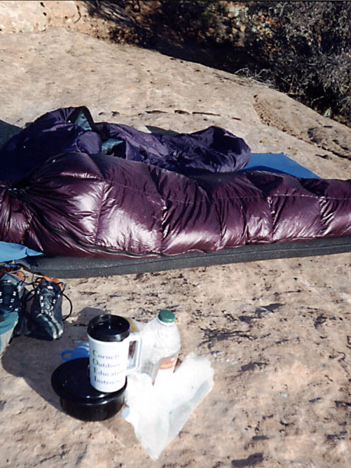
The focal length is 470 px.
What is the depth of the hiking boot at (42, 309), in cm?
231.1
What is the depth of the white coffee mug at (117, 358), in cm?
177.1
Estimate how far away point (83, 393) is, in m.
1.880
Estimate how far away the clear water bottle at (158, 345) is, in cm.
202.3
